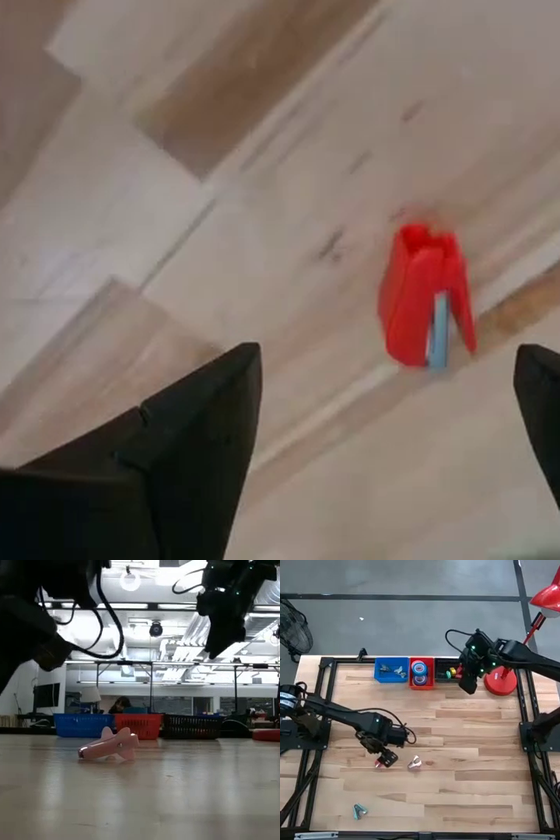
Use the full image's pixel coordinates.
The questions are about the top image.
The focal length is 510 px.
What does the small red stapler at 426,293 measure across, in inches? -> I'd say 1.0 in.
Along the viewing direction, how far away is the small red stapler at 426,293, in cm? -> 13.3 cm or so.
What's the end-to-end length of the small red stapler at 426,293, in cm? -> About 4.3 cm, I think.
